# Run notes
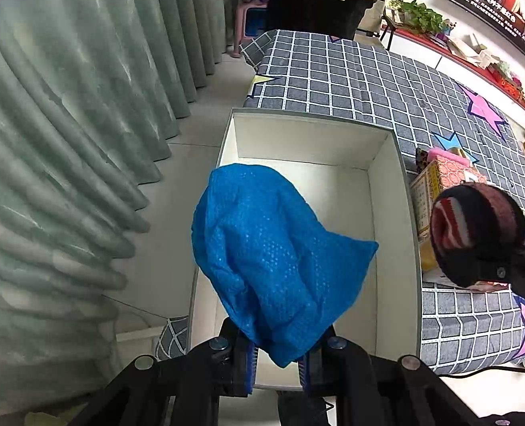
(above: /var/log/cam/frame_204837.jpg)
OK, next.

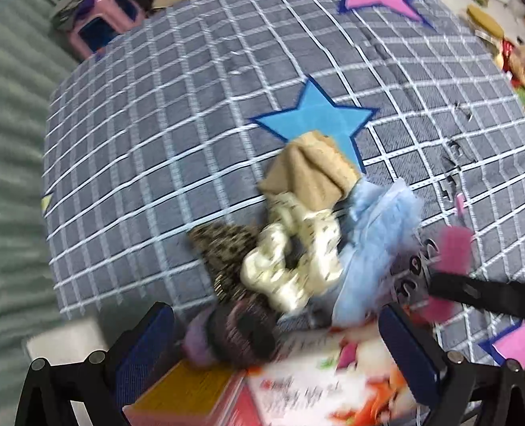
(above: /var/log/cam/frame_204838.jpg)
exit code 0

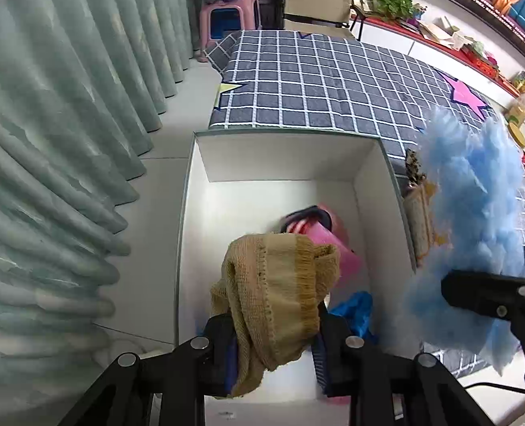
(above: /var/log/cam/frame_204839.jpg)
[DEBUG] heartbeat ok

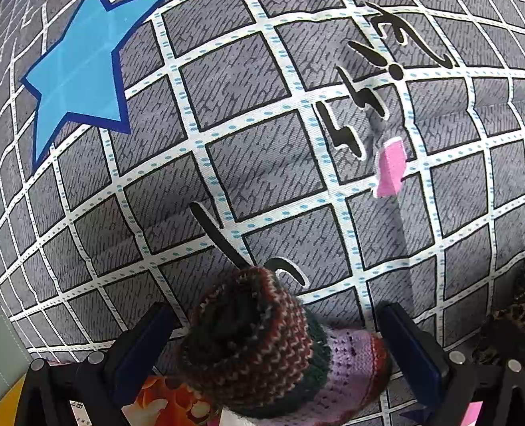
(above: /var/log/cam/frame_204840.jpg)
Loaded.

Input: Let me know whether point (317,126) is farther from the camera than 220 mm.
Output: No
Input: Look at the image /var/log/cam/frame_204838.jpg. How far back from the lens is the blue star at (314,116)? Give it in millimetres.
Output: 242 mm
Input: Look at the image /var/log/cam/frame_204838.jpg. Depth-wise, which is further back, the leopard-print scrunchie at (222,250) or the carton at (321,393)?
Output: The leopard-print scrunchie
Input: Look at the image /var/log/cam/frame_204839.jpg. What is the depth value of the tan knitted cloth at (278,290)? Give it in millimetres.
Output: 83 mm
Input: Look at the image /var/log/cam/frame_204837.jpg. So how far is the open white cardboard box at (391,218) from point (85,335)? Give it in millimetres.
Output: 958 mm
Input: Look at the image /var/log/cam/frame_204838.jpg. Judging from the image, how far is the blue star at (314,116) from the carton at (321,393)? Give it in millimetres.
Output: 259 mm
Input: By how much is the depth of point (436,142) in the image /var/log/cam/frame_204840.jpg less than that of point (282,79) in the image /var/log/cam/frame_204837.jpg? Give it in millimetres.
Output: 359 mm
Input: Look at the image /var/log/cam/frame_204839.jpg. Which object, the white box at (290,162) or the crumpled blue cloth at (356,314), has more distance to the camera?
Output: The white box
